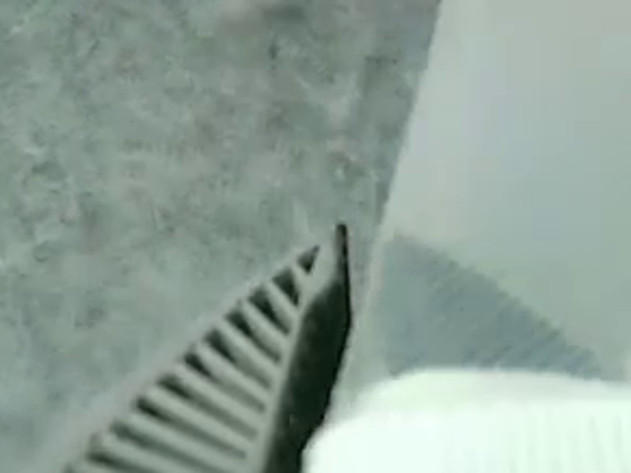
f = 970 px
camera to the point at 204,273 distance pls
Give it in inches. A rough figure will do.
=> Approximately 9 inches.
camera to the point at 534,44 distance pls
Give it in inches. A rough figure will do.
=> Approximately 9 inches.
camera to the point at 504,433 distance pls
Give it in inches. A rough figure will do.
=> Approximately 4 inches.
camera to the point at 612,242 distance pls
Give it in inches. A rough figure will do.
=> Approximately 8 inches.
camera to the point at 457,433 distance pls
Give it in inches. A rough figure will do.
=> Approximately 4 inches.
